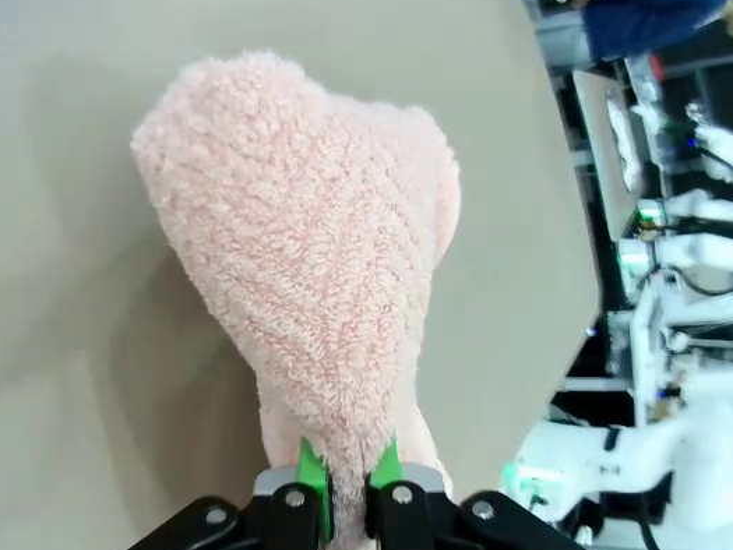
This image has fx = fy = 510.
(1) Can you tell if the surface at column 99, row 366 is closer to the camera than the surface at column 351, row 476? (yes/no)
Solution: no
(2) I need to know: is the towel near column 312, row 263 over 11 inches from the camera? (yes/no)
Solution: no
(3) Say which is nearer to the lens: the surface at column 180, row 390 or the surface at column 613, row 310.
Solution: the surface at column 180, row 390
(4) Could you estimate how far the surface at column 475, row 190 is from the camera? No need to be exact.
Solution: 20 inches
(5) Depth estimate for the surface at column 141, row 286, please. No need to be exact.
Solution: 9 inches
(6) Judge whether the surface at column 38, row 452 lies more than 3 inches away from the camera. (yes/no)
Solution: yes
